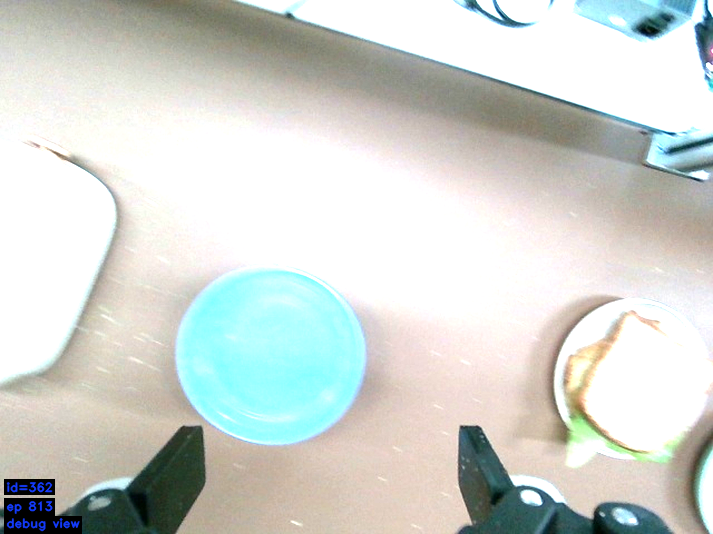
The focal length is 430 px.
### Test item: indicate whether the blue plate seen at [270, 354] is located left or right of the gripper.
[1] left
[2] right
[1]

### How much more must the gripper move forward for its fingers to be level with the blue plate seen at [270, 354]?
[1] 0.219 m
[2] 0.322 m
[2]

